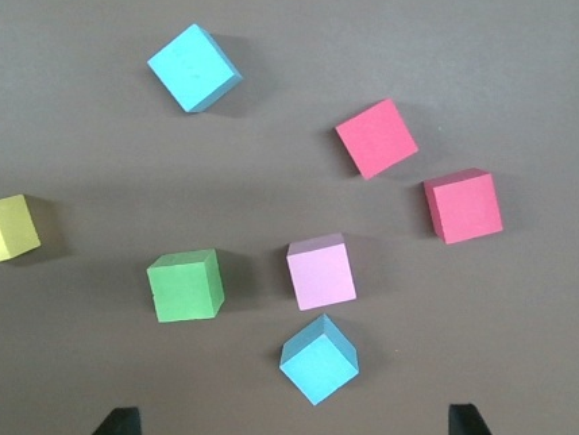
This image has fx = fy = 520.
The TCP must translate sideways to align with the pale pink block located at [320, 270], by 4 mm to the right.
In the left-right direction, the small matte green foam cube located at [185, 281] is displaced from the claw by 133 mm to the left.
